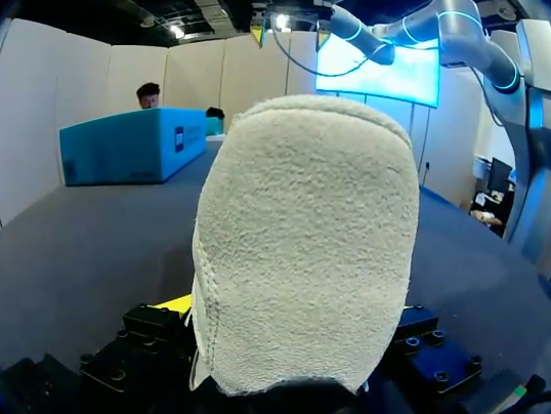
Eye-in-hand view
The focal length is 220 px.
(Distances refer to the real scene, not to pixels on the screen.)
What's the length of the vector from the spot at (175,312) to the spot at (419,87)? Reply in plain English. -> approx 182.2 centimetres
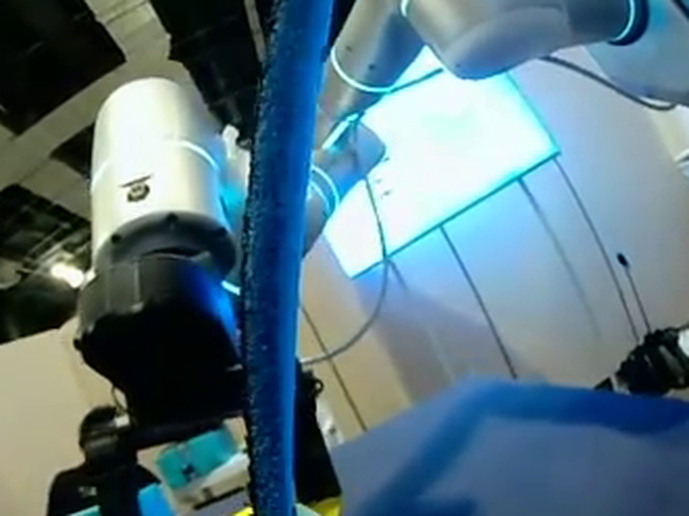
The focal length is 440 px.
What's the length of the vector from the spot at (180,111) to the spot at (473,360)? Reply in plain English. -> approx 201.3 centimetres
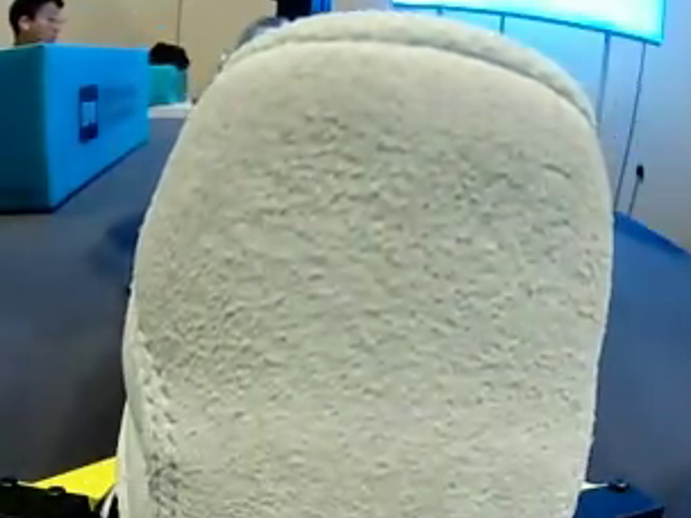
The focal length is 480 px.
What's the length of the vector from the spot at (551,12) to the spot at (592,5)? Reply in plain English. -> approx 15.8 centimetres
